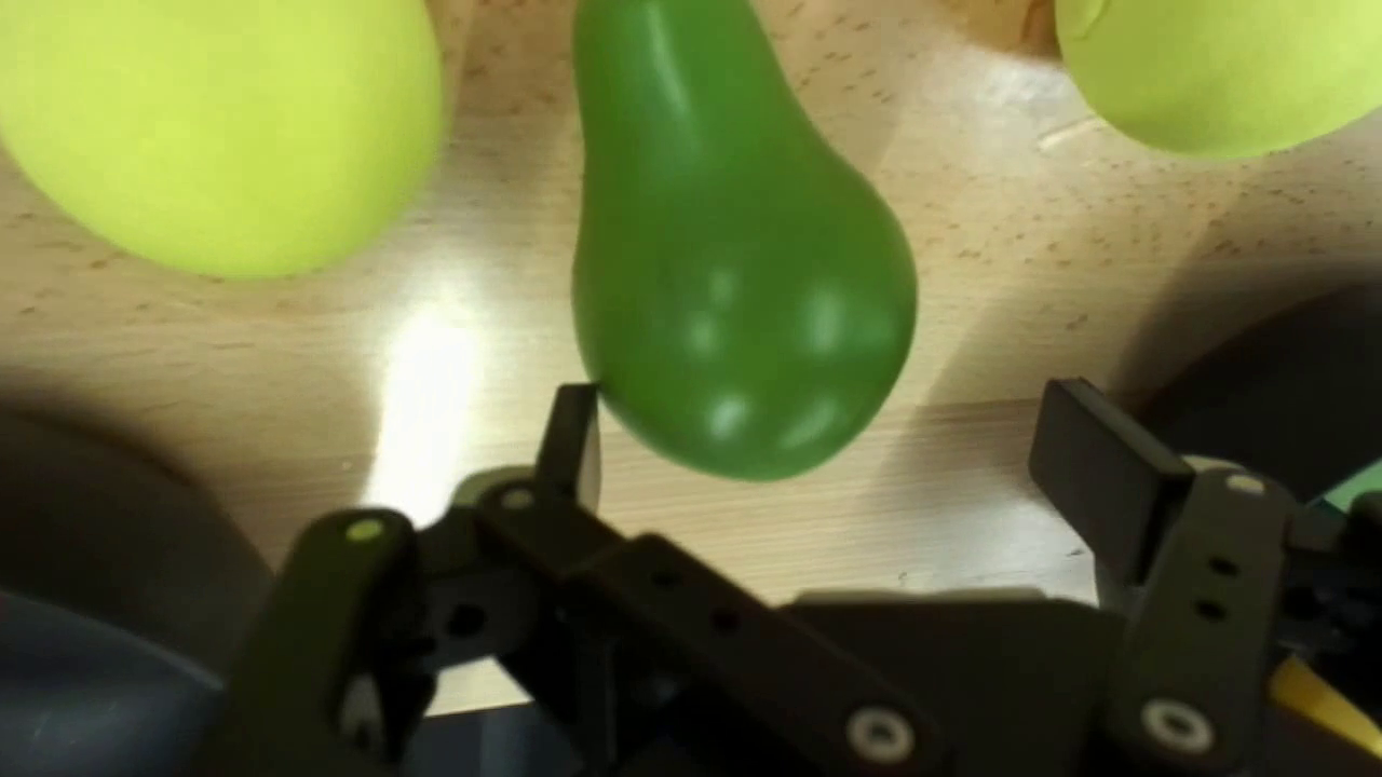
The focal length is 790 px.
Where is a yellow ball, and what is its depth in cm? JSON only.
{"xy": [222, 122], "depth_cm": 11.1}
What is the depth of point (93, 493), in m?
0.15
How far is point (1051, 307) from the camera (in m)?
0.20
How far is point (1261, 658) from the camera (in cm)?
7.5
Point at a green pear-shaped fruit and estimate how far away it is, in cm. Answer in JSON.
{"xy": [746, 289], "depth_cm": 12.2}
